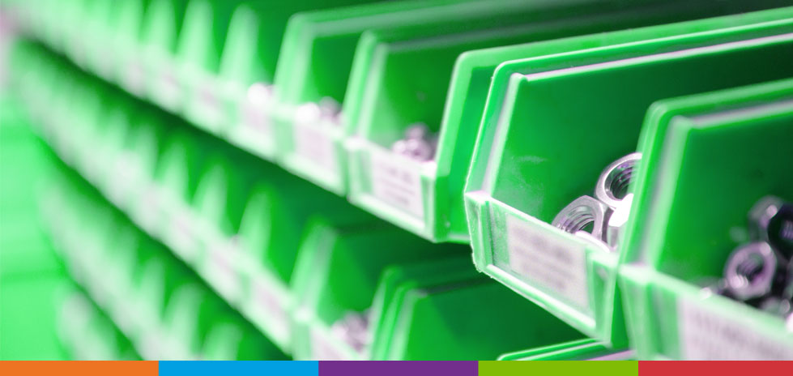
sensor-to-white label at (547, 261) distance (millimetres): 655
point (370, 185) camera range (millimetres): 860
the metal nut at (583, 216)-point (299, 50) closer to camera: metal nut at (583, 216)
